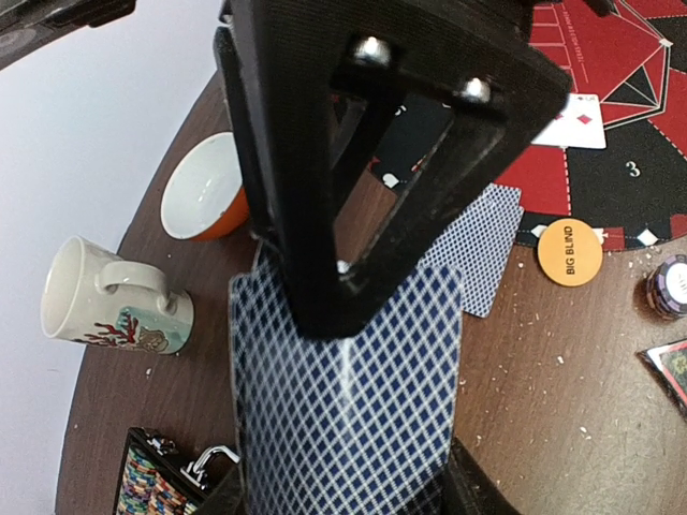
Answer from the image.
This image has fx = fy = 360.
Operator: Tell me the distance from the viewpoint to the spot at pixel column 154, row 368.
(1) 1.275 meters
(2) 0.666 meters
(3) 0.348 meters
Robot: 3
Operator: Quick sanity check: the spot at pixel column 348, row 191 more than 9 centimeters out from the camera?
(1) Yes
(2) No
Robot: 1
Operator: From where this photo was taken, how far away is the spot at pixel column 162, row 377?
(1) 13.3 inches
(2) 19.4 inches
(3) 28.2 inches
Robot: 1
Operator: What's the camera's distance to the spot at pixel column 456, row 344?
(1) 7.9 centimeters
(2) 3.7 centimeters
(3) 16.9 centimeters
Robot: 1
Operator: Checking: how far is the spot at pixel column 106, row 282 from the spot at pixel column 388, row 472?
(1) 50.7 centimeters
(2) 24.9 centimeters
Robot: 2
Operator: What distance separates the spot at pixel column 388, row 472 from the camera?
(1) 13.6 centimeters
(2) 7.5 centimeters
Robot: 2
